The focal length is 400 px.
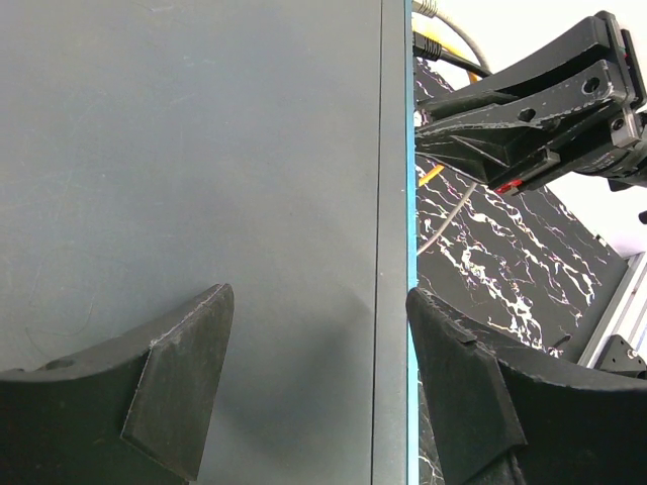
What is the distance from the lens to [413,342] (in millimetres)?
145

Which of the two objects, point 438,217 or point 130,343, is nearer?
point 130,343

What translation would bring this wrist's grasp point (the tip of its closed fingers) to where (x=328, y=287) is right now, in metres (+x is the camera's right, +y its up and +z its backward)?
(0.003, 0.001, -0.022)

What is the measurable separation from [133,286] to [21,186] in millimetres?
57

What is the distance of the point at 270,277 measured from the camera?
16.6 cm

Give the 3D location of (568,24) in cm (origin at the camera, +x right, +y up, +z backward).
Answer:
(38.2, 34.8, -61.1)

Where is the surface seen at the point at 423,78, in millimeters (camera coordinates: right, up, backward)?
(181, 309, -721)

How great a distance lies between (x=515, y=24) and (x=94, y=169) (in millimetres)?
737

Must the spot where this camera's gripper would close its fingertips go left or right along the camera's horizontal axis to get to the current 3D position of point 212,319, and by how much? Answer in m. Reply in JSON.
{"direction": "left", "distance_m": 0.033}

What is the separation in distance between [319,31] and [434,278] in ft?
1.39

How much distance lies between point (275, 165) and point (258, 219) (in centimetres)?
2.9

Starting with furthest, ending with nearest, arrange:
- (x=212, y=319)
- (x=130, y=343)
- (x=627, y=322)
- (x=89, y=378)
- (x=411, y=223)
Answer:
1. (x=627, y=322)
2. (x=411, y=223)
3. (x=212, y=319)
4. (x=130, y=343)
5. (x=89, y=378)

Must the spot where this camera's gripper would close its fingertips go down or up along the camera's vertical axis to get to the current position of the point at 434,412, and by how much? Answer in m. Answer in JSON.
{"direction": "down", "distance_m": 0.031}

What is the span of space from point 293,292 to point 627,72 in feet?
0.68

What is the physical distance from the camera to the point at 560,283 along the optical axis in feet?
2.12

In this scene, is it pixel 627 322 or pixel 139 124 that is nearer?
pixel 139 124

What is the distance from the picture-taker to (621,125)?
0.21 meters

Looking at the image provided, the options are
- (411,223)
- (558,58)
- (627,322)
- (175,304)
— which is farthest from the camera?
(627,322)

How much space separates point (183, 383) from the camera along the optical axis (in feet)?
0.33

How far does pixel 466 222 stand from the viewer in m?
0.63

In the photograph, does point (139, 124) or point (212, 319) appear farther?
point (139, 124)

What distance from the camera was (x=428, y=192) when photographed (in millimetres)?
626

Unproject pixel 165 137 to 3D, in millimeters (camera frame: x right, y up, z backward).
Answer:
(-70, 48, -172)

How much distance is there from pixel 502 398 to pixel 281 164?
141 mm

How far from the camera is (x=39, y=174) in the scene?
0.498 feet

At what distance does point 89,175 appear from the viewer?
0.516 ft

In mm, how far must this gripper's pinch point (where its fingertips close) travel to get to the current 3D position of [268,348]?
30
